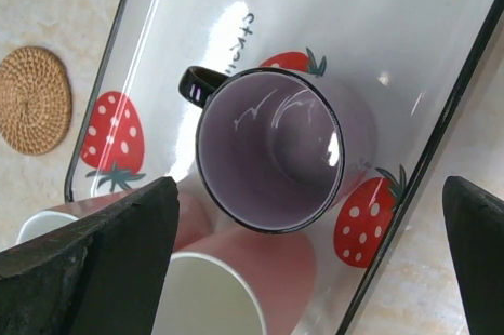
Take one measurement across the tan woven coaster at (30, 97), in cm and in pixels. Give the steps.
Actual size ≈ 9.9 cm
Edge pixels: (31, 47), (31, 155)
Size in pixels = 155 - 47 = 108 px
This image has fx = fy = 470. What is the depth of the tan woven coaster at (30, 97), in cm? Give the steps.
Depth = focal length * actual size / size in pixels = 470 * 9.9 / 108 = 43.1 cm
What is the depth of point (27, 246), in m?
0.089
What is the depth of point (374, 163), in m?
0.317
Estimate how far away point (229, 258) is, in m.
0.250
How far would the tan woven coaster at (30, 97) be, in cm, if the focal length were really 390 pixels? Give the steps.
Depth = focal length * actual size / size in pixels = 390 * 9.9 / 108 = 35.8 cm
